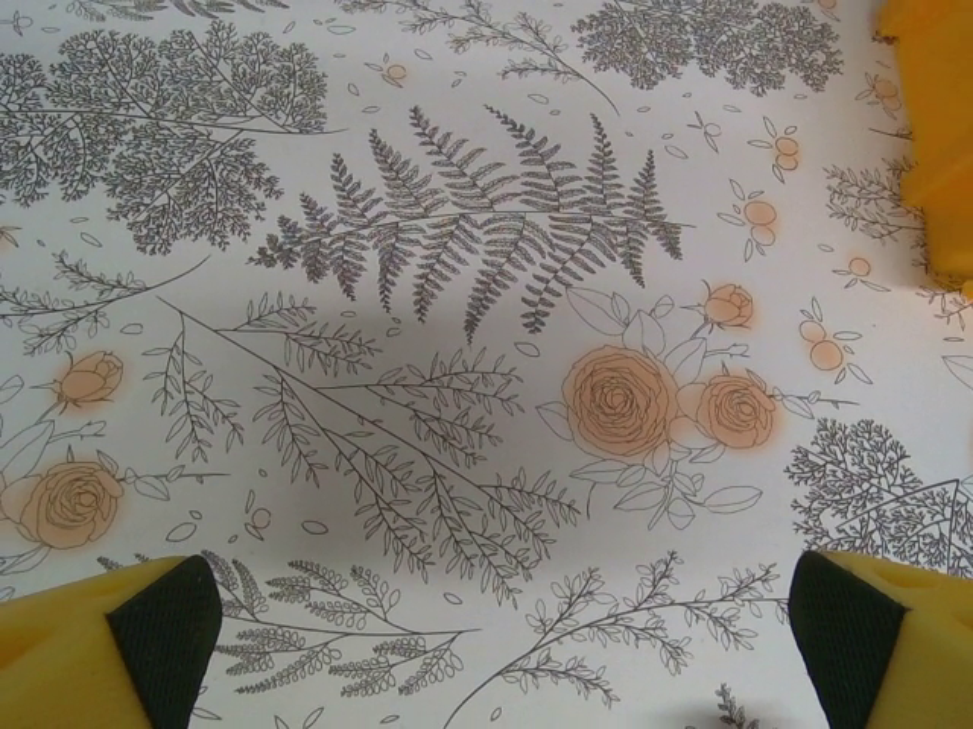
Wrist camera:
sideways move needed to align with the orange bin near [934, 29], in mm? right by 179
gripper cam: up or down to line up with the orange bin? up
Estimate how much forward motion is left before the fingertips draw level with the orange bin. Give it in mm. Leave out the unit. 208
